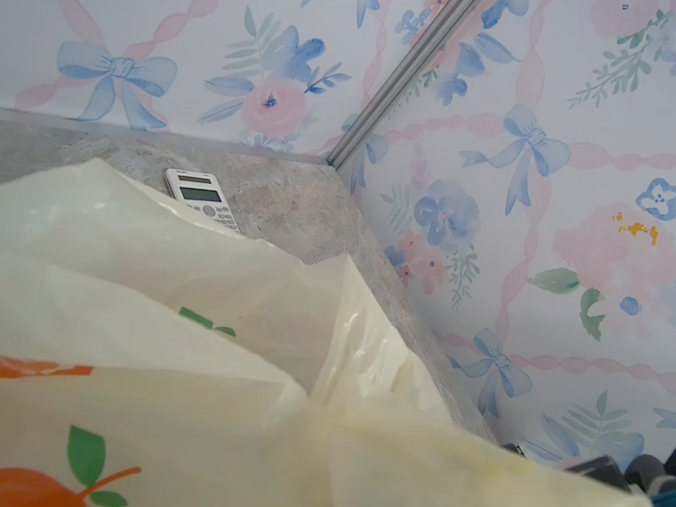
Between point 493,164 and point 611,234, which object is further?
point 493,164

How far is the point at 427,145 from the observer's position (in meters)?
0.88

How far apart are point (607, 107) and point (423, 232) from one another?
407mm

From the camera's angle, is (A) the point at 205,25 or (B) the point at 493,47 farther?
(B) the point at 493,47

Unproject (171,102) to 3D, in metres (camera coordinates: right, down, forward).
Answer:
(-0.255, -0.218, 0.668)

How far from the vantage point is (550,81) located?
0.71 m

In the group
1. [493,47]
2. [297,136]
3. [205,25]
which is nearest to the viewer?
[205,25]

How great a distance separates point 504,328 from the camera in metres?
0.80

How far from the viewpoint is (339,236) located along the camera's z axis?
81.9cm

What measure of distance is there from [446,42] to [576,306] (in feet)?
1.82

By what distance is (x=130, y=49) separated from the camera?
57.3 cm

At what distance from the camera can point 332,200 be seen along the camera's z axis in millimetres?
879

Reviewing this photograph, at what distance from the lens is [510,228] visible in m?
0.78

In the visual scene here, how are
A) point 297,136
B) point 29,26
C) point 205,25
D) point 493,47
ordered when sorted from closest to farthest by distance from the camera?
point 29,26 < point 205,25 < point 493,47 < point 297,136

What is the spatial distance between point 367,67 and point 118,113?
1.514 ft

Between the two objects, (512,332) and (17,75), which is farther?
(512,332)

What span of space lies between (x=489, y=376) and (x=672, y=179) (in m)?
0.47

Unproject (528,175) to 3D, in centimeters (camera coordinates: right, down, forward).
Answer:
(36.5, -13.8, 74.7)

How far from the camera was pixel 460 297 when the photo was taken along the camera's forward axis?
85.4 centimetres

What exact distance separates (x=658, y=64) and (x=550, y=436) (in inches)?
25.16

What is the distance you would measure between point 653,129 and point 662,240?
0.17 meters

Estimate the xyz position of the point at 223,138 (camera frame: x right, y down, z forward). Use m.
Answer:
(-0.209, -0.198, 0.788)

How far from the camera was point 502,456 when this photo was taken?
0.09m
